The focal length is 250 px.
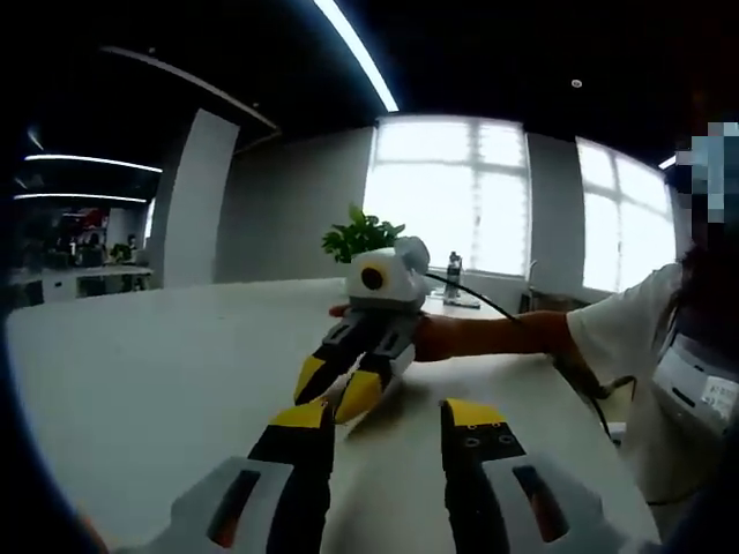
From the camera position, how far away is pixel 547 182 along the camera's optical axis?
185.0 centimetres

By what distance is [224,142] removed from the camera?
2.037 metres

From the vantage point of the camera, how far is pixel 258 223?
9.424 feet

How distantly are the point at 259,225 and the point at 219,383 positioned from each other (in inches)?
124.49

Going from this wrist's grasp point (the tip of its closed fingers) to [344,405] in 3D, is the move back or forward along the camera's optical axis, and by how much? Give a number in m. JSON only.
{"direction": "forward", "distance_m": 0.050}

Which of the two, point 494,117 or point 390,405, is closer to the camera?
point 390,405

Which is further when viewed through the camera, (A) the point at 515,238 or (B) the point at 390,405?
(A) the point at 515,238

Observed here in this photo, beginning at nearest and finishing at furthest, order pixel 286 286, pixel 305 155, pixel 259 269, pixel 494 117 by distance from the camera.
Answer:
pixel 286 286 → pixel 494 117 → pixel 305 155 → pixel 259 269

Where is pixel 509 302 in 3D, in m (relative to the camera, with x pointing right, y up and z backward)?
(1.254, -0.119, -2.135)

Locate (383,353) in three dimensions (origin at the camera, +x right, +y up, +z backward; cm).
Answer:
(0.3, -5.7, -21.7)

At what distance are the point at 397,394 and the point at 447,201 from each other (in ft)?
7.779

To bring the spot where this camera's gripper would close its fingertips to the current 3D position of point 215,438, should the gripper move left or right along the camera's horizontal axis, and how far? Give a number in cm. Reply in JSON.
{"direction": "left", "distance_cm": 12.6}

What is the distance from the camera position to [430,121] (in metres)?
2.235

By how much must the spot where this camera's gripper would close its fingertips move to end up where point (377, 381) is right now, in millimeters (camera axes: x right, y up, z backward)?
(0, -24, -66)

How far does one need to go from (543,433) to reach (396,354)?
0.170m

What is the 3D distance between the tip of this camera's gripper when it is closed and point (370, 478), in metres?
0.077

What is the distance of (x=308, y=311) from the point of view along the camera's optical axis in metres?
0.619

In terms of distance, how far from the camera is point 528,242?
204.4 centimetres

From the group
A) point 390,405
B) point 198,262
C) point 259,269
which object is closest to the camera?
point 390,405

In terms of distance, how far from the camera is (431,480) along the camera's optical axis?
0.128 m

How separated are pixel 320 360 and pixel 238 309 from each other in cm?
44.4

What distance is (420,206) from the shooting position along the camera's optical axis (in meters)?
2.375

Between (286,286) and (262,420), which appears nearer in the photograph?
(262,420)

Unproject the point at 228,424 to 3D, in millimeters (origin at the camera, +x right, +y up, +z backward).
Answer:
(-129, -113, -154)

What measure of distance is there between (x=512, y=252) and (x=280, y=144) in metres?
3.177

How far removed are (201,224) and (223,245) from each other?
110.4 centimetres

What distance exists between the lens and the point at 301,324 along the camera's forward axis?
0.486 m
